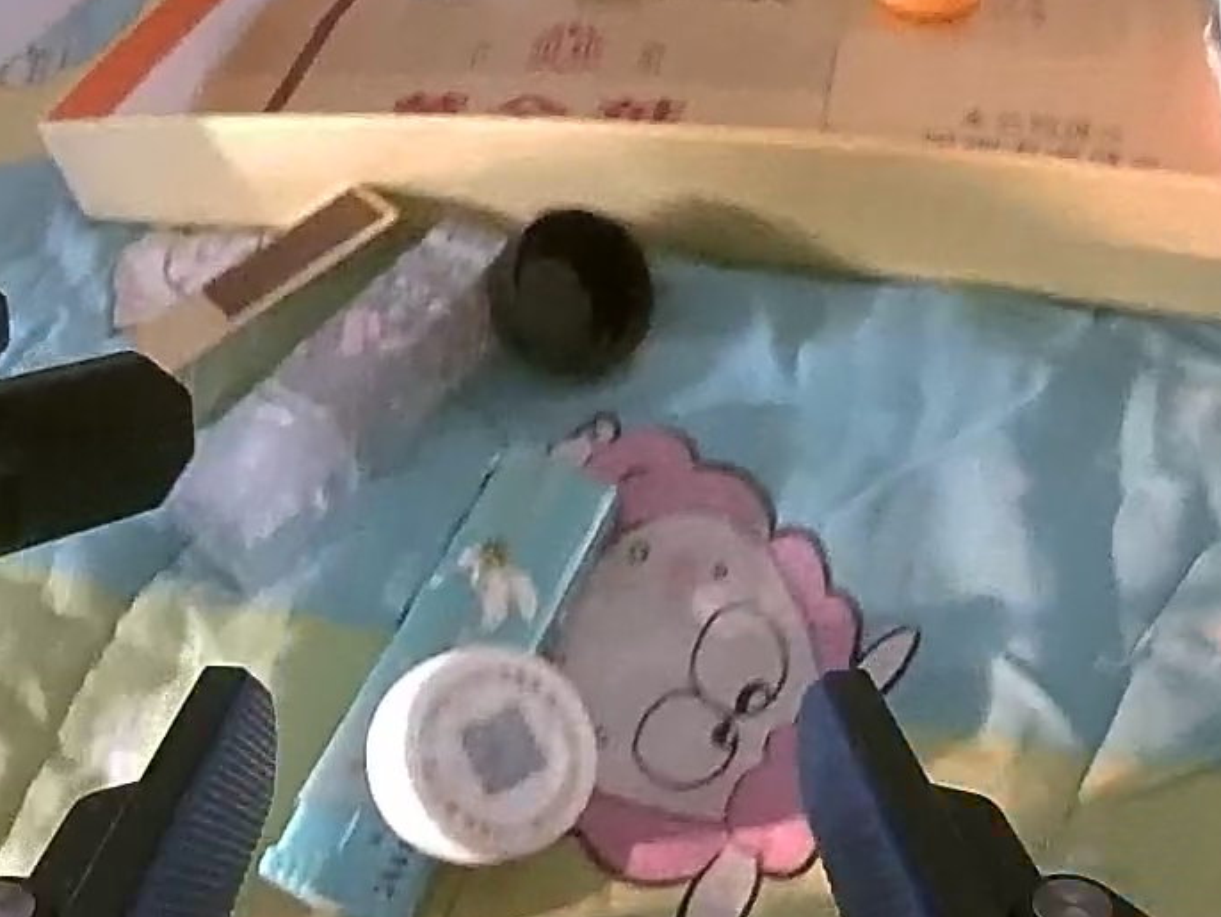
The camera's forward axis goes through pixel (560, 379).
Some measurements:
- Tell me the coordinates of the white lid in the camera's frame of reference, where the axes are x right, y down, z forward, in centimetres.
= -0.9, 4.6, 13.8
